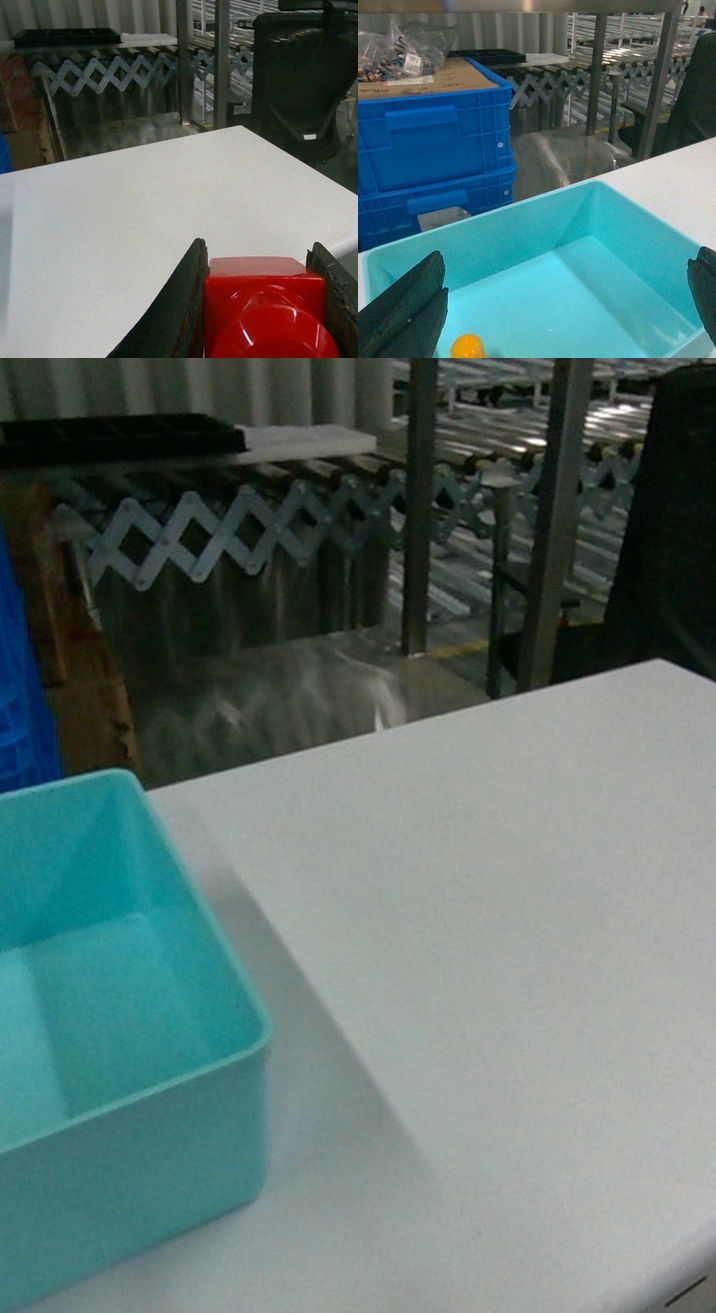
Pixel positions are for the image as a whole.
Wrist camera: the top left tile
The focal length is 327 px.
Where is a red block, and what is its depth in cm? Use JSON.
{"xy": [267, 304], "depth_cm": 7.2}
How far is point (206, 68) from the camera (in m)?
1.813
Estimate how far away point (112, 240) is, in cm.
49.8
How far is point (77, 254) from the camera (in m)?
0.469
